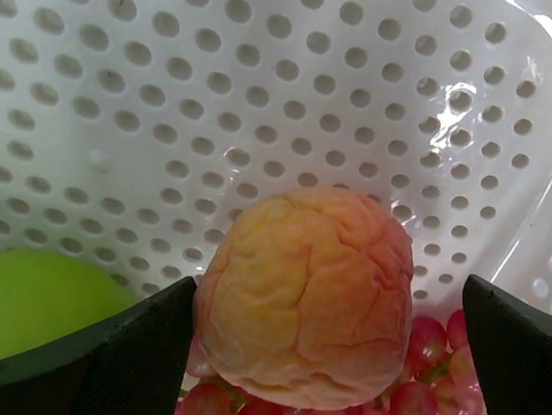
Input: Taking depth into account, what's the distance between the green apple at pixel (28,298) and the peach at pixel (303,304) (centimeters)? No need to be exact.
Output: 8
